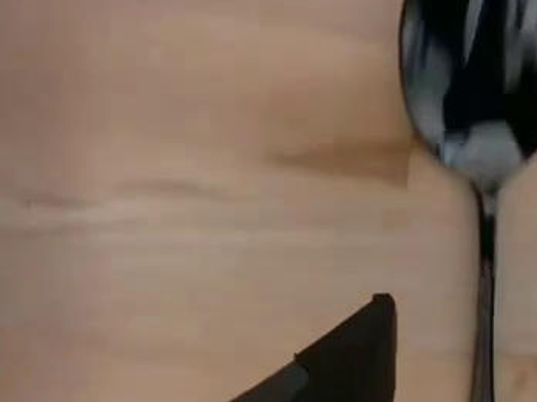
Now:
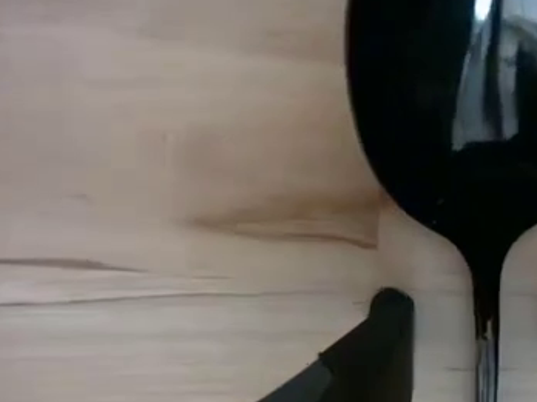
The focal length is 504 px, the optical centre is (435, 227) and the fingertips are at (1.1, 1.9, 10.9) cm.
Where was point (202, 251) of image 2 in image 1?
[274, 184]
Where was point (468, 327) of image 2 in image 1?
[473, 253]
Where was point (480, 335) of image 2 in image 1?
[482, 266]
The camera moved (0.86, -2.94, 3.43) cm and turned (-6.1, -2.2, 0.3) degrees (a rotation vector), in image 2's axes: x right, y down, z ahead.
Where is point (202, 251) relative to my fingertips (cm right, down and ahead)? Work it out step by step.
In image 1: (274, 184)
Lens distortion: small
With the camera's turn undone = (274, 184) rotated by (6.1, 2.2, -0.3) degrees = (293, 131)
Shift in y = 131 - 251 = -120 px
Pixels from centre = 131 - 227 = -96 px
Depth = (focal length * move down - pixels from centre * move ahead) / shift = (504 * (-2.94) - (-96) * 3.43) / (-120) = (-1481.76 - (-329.28)) / (-120) = -1152.48 / (-120) = 9.6 cm
Right of the camera = (x - centre x) * depth / focal length = (202 - 435) * 9.6 / 504 = -4.4 cm
Down from the camera = (y - centre y) * depth / focal length = (251 - 227) * 9.6 / 504 = 0.5 cm
Offset = (right, down, depth) - fingertips = (-4.4, 0.5, 9.6) - (1.1, 1.9, 10.9) = (-5.5, -1.4, -1.3) cm
Between the fingers? no
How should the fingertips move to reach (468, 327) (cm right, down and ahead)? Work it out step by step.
In image 1: (473, 253)
Lens distortion: small
With the camera's turn undone = (473, 253) rotated by (6.1, 2.2, -0.3) degrees = (493, 199)
Shift in y = 199 - 327 = -128 px
Pixels from centre = 199 - 227 = -28 px
Depth = (focal length * move down - pixels from centre * move ahead) / shift = (504 * (-2.94) - (-28) * 3.43) / (-128) = (-1481.76 - (-96.04)) / (-128) = -1385.72 / (-128) = 10.8 cm
Right of the camera = (x - centre x) * depth / focal length = (468 - 435) * 10.8 / 504 = 0.7 cm
Down from the camera = (y - centre y) * depth / focal length = (327 - 227) * 10.8 / 504 = 2.1 cm
Offset = (right, down, depth) - fingertips = (0.7, 2.1, 10.8) - (1.1, 1.9, 10.9) = (-0.4, 0.2, -0.1) cm
Between the fingers? yes
